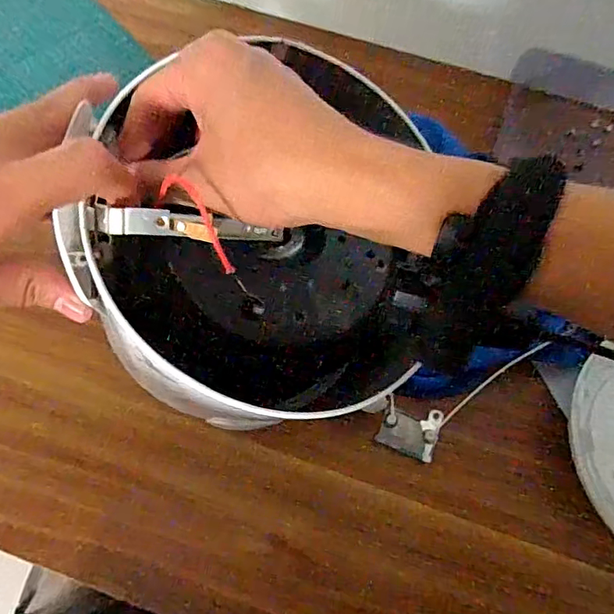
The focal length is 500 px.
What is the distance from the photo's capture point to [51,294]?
0.226m

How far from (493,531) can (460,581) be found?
0.148 ft

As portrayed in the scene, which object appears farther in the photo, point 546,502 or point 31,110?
point 546,502

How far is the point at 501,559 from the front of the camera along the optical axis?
0.380 meters

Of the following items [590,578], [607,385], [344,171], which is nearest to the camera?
[344,171]

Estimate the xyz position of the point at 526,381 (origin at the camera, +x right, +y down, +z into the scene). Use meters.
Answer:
(0.182, 0.061, 0.409)

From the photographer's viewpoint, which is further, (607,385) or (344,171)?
(607,385)

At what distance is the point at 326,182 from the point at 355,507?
11.25 inches

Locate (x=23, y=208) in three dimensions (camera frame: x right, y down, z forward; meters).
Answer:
(-0.107, -0.037, 0.187)

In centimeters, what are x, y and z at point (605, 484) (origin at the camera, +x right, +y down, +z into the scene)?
(23.7, 14.0, 39.0)

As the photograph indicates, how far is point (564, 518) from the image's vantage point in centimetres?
38.1

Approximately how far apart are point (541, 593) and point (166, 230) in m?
0.376

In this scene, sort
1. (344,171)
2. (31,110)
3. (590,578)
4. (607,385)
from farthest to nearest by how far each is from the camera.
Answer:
(607,385)
(590,578)
(31,110)
(344,171)

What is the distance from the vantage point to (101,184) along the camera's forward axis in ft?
0.665

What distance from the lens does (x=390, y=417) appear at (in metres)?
0.406

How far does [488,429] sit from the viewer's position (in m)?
0.410

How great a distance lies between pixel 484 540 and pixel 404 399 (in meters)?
0.122

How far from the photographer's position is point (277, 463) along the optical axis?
0.396m

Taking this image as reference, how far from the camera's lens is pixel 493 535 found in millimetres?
385

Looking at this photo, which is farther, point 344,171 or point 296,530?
point 296,530

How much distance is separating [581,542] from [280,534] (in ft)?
0.754

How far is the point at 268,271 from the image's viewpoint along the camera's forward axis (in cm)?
29.8

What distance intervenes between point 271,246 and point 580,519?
31.5 cm
